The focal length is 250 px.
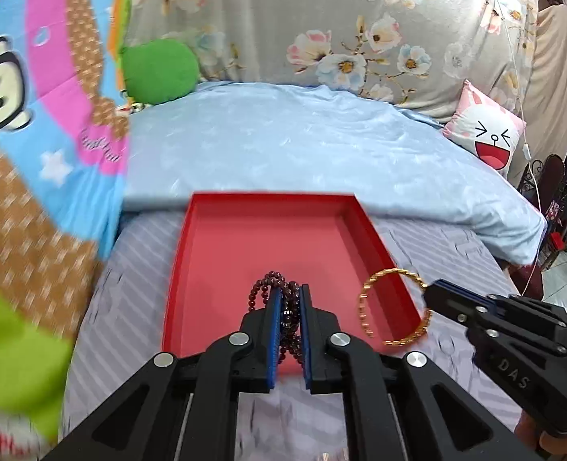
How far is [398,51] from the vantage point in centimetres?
78.3

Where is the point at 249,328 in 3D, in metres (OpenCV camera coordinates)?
(-0.013, 0.037, 0.087)

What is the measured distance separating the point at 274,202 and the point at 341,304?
17.1 cm

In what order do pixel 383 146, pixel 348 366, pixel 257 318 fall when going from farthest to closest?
pixel 383 146 → pixel 257 318 → pixel 348 366

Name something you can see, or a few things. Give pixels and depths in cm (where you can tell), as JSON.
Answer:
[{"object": "dark-red beaded bracelet", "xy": [267, 287]}, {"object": "shallow red cardboard tray", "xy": [248, 242], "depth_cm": 33.4}, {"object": "cartoon blanket", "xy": [27, 126]}]

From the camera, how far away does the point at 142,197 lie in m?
0.338

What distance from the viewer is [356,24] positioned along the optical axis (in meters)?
0.711

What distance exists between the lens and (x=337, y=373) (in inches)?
2.54

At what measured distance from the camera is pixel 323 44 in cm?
79.6

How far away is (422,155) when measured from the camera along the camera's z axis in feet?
1.968

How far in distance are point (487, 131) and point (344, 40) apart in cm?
72.8

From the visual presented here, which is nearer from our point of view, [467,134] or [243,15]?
[243,15]

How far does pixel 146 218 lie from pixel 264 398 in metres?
0.306

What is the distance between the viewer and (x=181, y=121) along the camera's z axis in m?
0.564

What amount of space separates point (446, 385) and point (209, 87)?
1.070 meters

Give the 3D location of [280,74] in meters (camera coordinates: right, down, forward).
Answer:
(-0.015, -0.665, 0.909)

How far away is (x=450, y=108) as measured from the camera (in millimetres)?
901

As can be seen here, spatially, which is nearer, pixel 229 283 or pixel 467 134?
pixel 229 283
